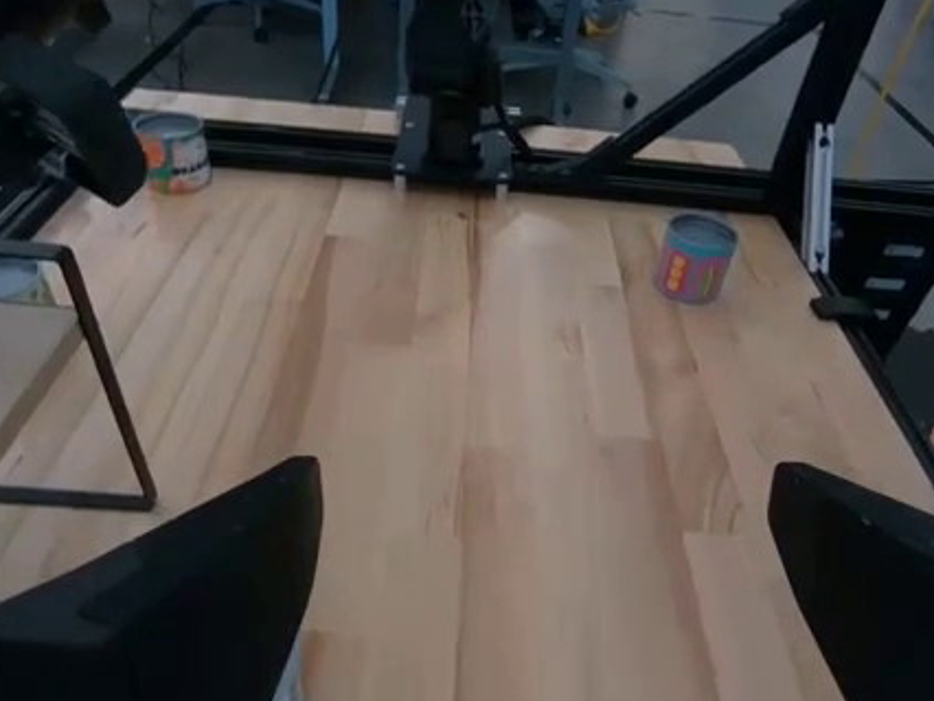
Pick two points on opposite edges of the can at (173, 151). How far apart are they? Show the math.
Real size ≈ 7.8 cm
Edges: (166, 112), (180, 190)
Size in pixels = √((180 - 166)² + (190 - 112)²) = 79 px
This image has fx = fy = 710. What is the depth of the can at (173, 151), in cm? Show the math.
Distance = focal length · real size / size in pixels = 710 · 7.8 / 79 = 70.1 cm
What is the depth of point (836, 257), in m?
0.796
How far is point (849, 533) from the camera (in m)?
0.089
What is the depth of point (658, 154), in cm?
86.1
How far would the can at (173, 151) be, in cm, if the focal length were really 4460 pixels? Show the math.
Distance = focal length · real size / size in pixels = 4460 · 7.8 / 79 = 440.4 cm
